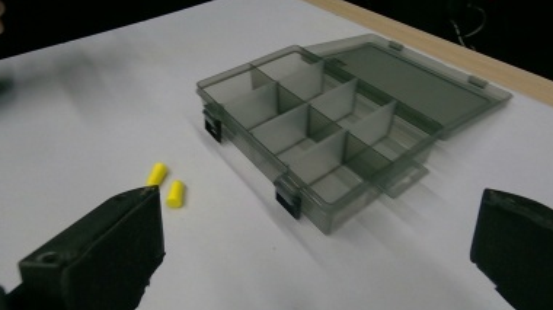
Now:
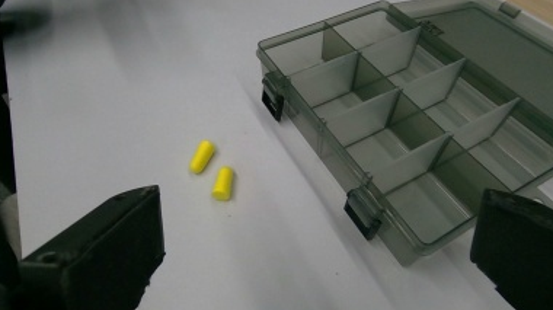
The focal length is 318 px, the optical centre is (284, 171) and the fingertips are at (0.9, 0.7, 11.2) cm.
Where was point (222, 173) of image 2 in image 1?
[174, 185]
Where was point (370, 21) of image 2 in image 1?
[287, 60]
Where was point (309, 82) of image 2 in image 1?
[240, 107]
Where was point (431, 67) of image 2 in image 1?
[334, 87]
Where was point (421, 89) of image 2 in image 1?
[328, 104]
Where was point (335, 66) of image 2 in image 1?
[259, 94]
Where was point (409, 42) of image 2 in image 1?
[318, 72]
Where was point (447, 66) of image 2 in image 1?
[344, 84]
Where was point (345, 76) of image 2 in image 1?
[270, 102]
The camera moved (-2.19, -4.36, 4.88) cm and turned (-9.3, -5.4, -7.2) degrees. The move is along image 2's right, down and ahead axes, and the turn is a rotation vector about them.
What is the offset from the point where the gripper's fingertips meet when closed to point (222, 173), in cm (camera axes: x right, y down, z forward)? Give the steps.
Match in image 1: (174, 185)
Lens distortion: small
With the camera's turn undone = (174, 185) rotated by (9.3, 5.4, 7.2) degrees = (208, 122)
Disparity in y = 122 - 173 = -51 px
Pixels from centre = 122 - 171 = -49 px
Depth = (focal length * move down - pixels from centre * move ahead) / disparity = (318 * (-4.36) - (-49) * 4.88) / (-51) = (-1386.48 - (-239.12)) / (-51) = -1147.36 / (-51) = 22.5 cm
Right of the camera = (x - centre x) * depth / focal length = (222 - 284) * 22.5 / 318 = -4.4 cm
Down from the camera = (y - centre y) * depth / focal length = (173 - 171) * 22.5 / 318 = 0.1 cm
Offset = (right, down, depth) - fingertips = (-4.4, 0.1, 22.5) - (0.9, 0.7, 11.2) = (-5.3, -0.6, 11.3) cm
Between the fingers? no
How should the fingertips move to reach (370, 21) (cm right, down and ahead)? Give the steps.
Match in image 1: (287, 60)
Lens distortion: small
With the camera's turn undone = (287, 60) rotated by (9.3, 5.4, 7.2) degrees = (337, 0)
Disparity in x = 337 - 370 = -33 px
Pixels from centre = 337 - 284 = 53 px
Depth = (focal length * move right - pixels from centre * move ahead) / disparity = (318 * (-2.19) - 53 * 4.88) / (-33) = (-696.42 - 258.64) / (-33) = -955.06 / (-33) = 28.9 cm
Right of the camera: about 7.9 cm
Down from the camera: about -13.8 cm
Offset = (right, down, depth) - fingertips = (7.9, -13.8, 28.9) - (0.9, 0.7, 11.2) = (7.0, -14.5, 17.7) cm
Between the fingers? no
